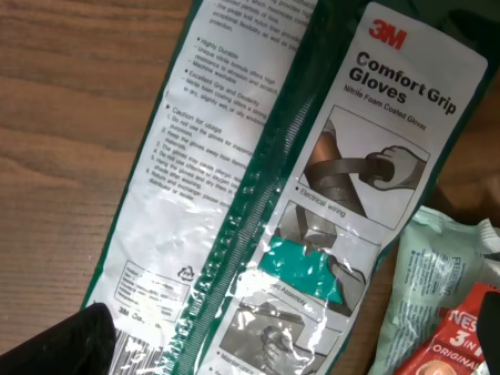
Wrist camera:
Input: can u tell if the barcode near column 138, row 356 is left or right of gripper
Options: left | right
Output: left
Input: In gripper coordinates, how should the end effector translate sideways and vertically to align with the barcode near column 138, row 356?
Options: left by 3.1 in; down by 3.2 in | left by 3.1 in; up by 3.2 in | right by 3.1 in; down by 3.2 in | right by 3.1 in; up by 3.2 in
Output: left by 3.1 in; down by 3.2 in
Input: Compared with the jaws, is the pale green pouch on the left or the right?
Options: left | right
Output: right
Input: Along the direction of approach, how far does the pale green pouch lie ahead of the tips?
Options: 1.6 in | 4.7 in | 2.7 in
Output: 2.7 in
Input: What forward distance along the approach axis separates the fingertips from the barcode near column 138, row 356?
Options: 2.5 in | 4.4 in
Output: 2.5 in
